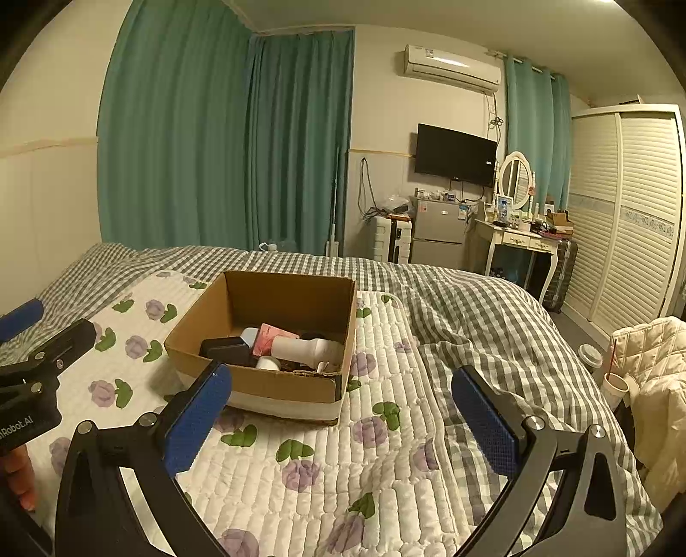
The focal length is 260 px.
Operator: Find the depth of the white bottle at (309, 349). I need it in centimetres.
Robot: 35.7
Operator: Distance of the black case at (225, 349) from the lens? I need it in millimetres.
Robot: 338
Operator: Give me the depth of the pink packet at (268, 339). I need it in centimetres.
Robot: 39.6
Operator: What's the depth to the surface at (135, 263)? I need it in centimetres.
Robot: 48.2
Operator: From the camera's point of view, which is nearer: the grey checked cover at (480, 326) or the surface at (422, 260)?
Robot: grey checked cover at (480, 326)
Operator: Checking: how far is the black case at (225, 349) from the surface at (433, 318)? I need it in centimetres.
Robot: 33.1
